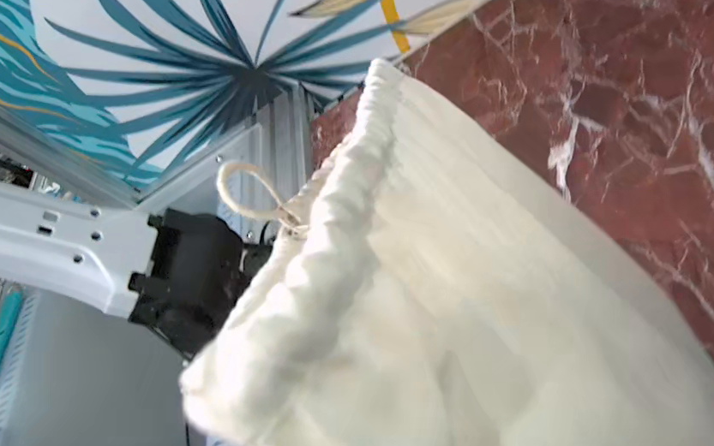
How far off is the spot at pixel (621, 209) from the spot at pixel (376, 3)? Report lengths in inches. About 15 in, straight-line.
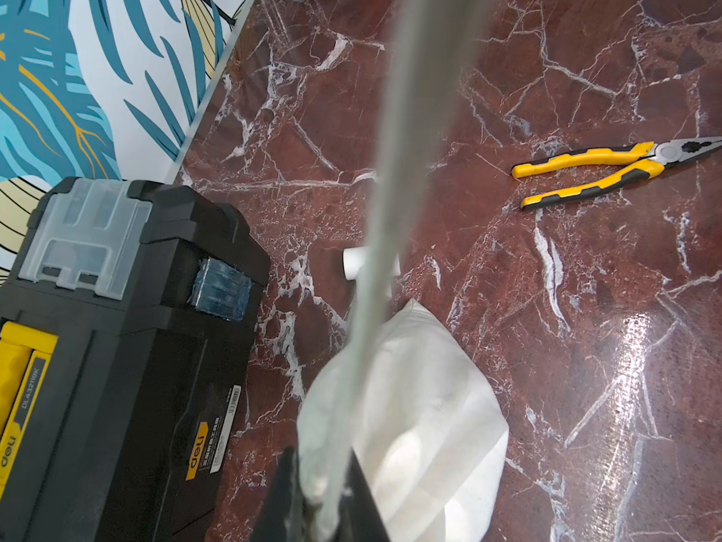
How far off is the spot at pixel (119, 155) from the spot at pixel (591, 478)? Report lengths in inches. About 26 in, straight-line.
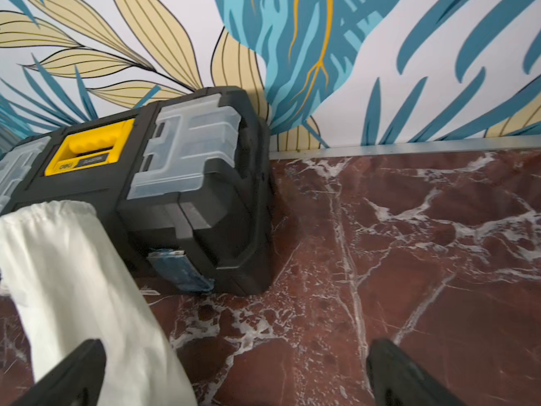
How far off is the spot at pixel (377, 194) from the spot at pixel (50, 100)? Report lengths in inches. About 25 in, straight-line.
